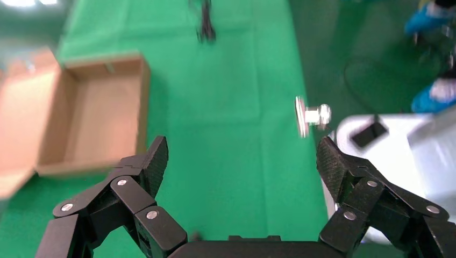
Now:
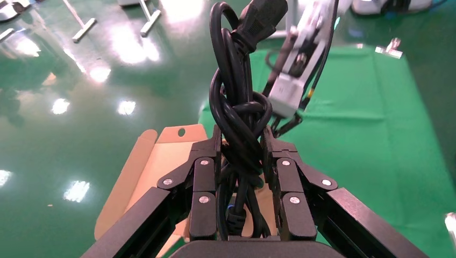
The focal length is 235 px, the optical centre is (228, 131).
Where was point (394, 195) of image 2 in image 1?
[254, 94]
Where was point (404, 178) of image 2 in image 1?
[264, 78]
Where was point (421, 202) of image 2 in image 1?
[275, 96]
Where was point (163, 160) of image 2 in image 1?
[12, 100]
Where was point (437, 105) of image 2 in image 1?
[298, 6]
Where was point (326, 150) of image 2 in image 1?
[194, 62]
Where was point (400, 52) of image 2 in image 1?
out of view
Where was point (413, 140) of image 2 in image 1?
[275, 41]
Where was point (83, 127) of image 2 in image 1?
out of view
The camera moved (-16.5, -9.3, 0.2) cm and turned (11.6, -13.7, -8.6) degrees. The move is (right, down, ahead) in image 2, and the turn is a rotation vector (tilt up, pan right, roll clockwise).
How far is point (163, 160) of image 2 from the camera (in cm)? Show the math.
Match in image 1: (12, 100)
Lens distortion: small
With the camera's turn undone = (12, 100) rotated by (-11.6, 13.7, 8.6) degrees = (103, 126)
Disparity in x = 103 − 163 = -60 px
Pixels from centre = 103 − 228 = -125 px
Depth = (focal length × move right − pixels from centre × move ahead) / disparity = (235 × (-16.5) − (-125) × 0.2) / (-60) = (-3877.5 − (-25)) / (-60) = -3852.5 / (-60) = 64.2 cm
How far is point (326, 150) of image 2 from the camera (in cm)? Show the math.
Match in image 1: (194, 62)
Lens distortion: small
With the camera's turn undone = (194, 62) rotated by (-11.6, 13.7, 8.6) degrees = (257, 112)
Disparity in x = 257 − 326 = -69 px
Pixels from centre = 257 − 228 = 29 px
Depth = (focal length × move right − pixels from centre × move ahead) / disparity = (235 × (-16.5) − 29 × 0.2) / (-69) = (-3877.5 − 5.8) / (-69) = -3883.3 / (-69) = 56.3 cm
